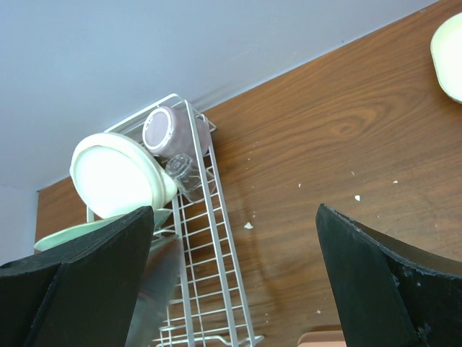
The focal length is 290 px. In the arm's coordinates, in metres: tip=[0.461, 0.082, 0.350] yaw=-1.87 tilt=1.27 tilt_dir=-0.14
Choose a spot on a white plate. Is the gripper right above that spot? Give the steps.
White plate: pixel (446, 41)
Where the gripper would land: (339, 256)
Offset right in the image ~ 0.188 m
Offset up in the image ~ 0.283 m
Image right, in the arm's axes = (cos(yaw), sin(yaw)) = (cos(-1.87), sin(-1.87)) = (-0.295, -0.956)
Image up, in the arm's axes = (-sin(yaw), cos(yaw)) = (0.956, -0.295)
Move = offset right * image right + offset up * image up = 0.188 * (-0.295, -0.956) + 0.283 * (0.956, -0.295) = (0.215, -0.263) m
Target = tip + move = (0.461, 0.082) + (0.215, -0.263) = (0.676, -0.181) m
Length of the move = sqrt(0.215**2 + (-0.263)**2) = 0.340 m
Lined up (within 0.02 m)? 0.340 >= 0.02, so no
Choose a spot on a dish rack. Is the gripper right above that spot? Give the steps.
Dish rack: pixel (209, 314)
Where the gripper would land: (339, 256)
Offset right in the image ~ -0.227 m
Offset up in the image ~ -0.087 m
Image right, in the arm's axes = (cos(yaw), sin(yaw)) = (cos(-1.87), sin(-1.87)) = (-0.295, -0.956)
Image up, in the arm's axes = (-sin(yaw), cos(yaw)) = (0.956, -0.295)
Move = offset right * image right + offset up * image up = -0.227 * (-0.295, -0.956) + (-0.087) * (0.956, -0.295) = (-0.016, 0.243) m
Target = tip + move = (0.461, 0.082) + (-0.016, 0.243) = (0.445, 0.325) m
Length of the move = sqrt((-0.016)**2 + 0.243**2) = 0.244 m
Lined up (within 0.02 m)? 0.244 >= 0.02, so no
